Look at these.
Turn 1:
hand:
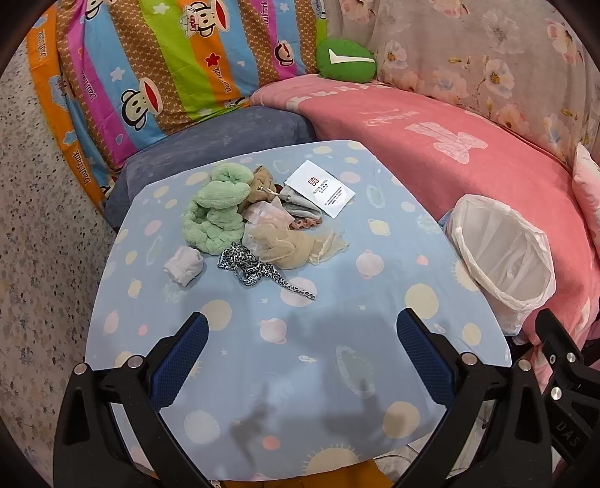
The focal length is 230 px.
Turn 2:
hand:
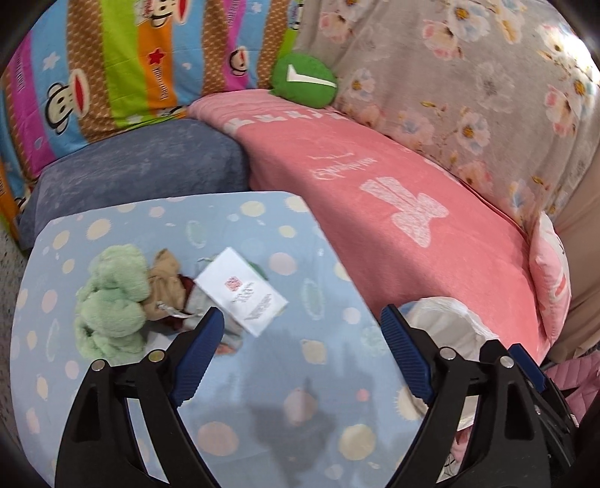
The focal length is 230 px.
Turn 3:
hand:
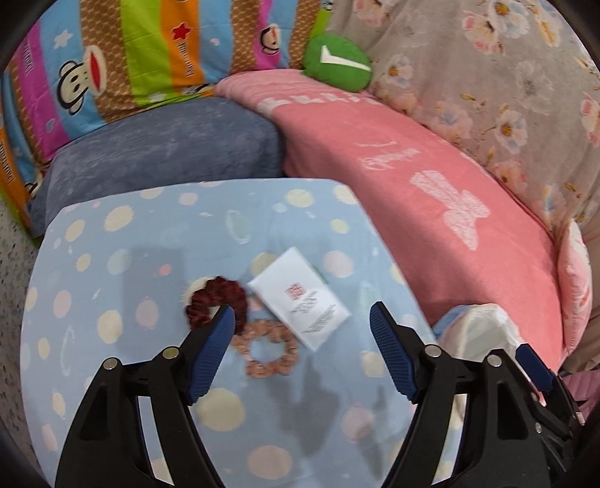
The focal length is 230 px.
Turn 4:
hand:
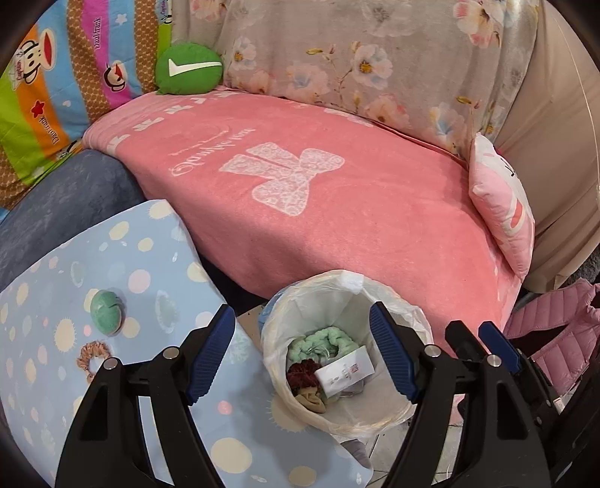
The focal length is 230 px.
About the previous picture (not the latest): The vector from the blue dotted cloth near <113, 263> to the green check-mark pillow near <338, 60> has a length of 116.8 centimetres.
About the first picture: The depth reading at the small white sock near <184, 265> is 31.4 centimetres.
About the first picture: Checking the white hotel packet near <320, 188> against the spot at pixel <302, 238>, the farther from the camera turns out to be the white hotel packet near <320, 188>.
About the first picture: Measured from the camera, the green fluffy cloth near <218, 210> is 33.9 centimetres away.
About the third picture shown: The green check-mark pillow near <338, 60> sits 84.0 centimetres from the camera.
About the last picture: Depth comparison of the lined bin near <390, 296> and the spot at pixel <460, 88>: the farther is the spot at pixel <460, 88>.
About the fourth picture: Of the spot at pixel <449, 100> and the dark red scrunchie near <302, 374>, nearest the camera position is the dark red scrunchie near <302, 374>.
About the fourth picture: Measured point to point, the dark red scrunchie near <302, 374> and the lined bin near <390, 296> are 22.1 centimetres apart.
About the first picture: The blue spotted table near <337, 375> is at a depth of 23.2 centimetres.
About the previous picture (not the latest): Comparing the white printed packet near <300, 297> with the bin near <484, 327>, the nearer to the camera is the white printed packet.
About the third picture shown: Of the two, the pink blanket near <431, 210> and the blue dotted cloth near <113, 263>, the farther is the pink blanket.
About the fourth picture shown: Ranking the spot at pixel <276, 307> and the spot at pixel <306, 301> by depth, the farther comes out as the spot at pixel <306, 301>.
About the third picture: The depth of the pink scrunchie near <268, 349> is 24.6 centimetres.
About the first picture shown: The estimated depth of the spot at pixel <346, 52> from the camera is 96.5 centimetres.
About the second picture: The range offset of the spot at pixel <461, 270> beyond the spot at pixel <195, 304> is 17.3 centimetres.
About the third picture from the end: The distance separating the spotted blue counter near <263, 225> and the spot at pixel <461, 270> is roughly 44.6 centimetres.
